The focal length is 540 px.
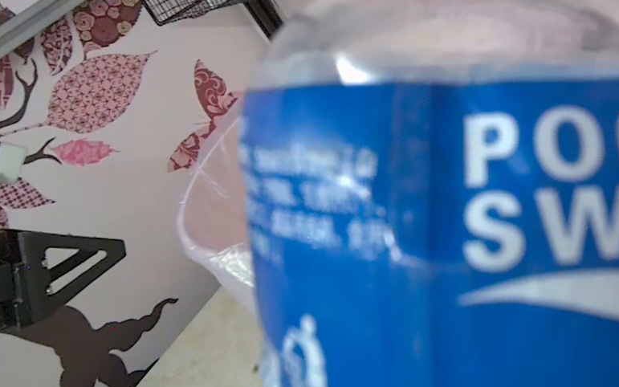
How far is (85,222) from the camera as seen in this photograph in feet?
2.956

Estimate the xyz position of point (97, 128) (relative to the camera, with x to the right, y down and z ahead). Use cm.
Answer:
(-29.5, -9.8, 89.0)

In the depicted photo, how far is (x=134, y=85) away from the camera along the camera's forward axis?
90.7 centimetres

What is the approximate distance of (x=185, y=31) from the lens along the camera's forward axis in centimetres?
93.4

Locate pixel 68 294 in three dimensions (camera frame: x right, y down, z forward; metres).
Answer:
(-0.186, 0.071, 0.523)

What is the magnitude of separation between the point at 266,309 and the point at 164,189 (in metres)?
0.913

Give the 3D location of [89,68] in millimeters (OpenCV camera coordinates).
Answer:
(-306, -178, 875)

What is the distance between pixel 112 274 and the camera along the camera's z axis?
929 millimetres

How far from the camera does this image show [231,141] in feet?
1.459

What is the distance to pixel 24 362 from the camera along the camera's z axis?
887 millimetres

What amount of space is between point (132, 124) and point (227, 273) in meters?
0.672

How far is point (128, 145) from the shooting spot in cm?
91.6

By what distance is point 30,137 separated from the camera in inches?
33.52

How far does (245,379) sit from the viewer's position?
73.8cm
